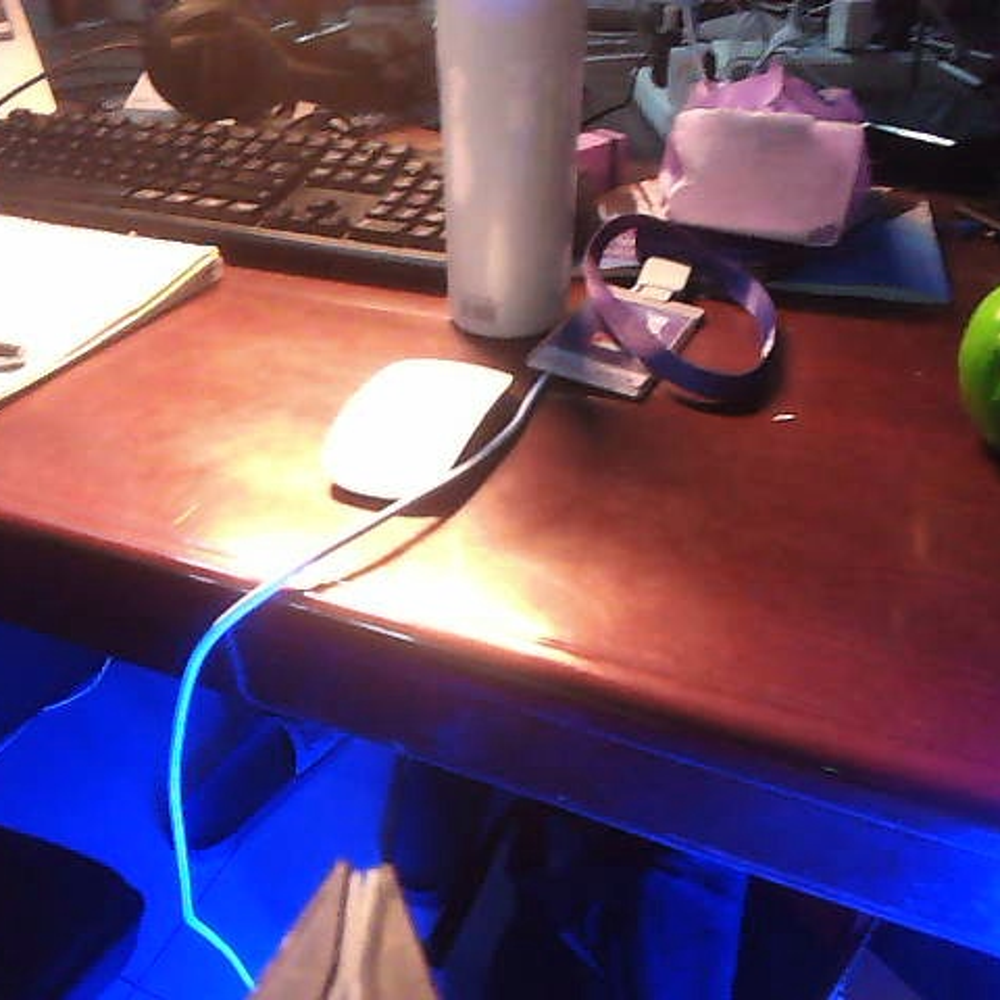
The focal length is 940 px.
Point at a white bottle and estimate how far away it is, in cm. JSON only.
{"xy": [509, 53], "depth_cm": 41.3}
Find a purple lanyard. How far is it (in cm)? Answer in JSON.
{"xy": [657, 238], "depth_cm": 55.1}
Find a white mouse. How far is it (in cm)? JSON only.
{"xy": [411, 417], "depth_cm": 40.4}
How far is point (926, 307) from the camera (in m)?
0.510
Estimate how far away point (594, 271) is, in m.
0.526
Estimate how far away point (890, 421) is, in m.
0.416
